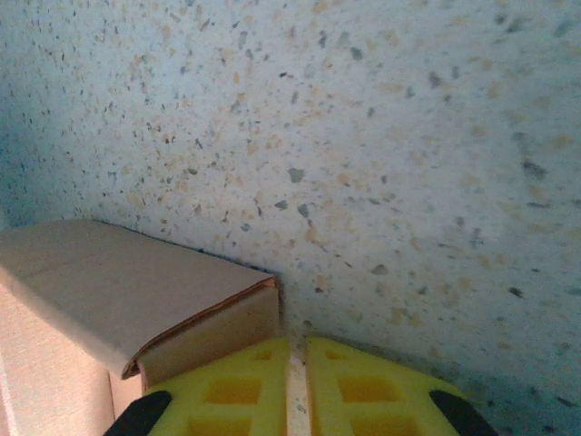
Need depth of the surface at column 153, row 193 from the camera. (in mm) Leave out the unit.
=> 121
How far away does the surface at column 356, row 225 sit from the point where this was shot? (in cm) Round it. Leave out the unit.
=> 8
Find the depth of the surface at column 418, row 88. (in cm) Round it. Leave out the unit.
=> 7
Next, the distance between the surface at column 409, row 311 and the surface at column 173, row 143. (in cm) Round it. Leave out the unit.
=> 8
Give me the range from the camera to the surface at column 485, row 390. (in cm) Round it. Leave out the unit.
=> 7
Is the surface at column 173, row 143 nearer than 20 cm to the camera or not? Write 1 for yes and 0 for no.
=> 1
